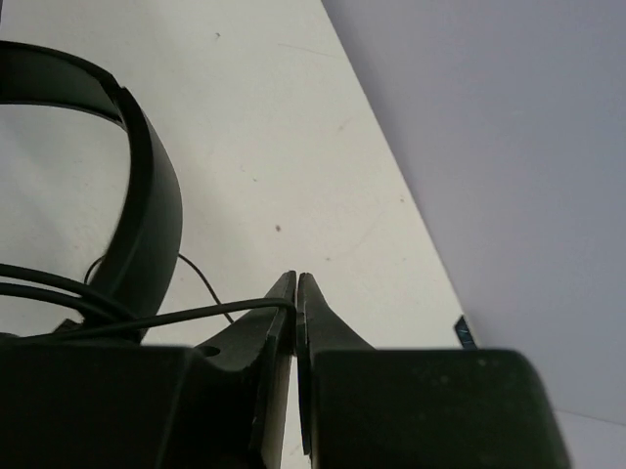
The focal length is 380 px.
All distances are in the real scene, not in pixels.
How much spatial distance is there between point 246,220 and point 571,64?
34.2 centimetres

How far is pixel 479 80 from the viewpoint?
16.36 inches

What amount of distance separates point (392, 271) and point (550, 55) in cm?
28.9

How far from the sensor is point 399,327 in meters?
0.505

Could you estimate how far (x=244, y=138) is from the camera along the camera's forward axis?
0.395 metres

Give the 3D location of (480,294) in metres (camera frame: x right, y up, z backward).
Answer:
(0.246, -0.080, -0.560)

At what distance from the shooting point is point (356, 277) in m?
0.469

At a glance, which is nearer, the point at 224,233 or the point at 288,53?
the point at 224,233

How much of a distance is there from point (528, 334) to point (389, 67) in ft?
1.355

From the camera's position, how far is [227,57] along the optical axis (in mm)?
393

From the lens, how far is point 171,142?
350mm

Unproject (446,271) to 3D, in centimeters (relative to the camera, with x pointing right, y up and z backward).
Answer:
(20.1, -4.7, -57.8)

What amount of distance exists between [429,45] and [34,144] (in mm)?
402

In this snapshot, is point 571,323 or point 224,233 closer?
point 224,233

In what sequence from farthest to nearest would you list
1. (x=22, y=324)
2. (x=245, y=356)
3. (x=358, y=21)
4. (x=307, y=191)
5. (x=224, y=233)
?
1. (x=358, y=21)
2. (x=307, y=191)
3. (x=224, y=233)
4. (x=22, y=324)
5. (x=245, y=356)

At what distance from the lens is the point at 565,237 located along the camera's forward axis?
43.7cm

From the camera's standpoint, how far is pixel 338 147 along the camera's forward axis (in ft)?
1.548

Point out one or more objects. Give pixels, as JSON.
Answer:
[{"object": "thin black cord", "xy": [176, 315]}, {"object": "headband", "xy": [147, 215]}]
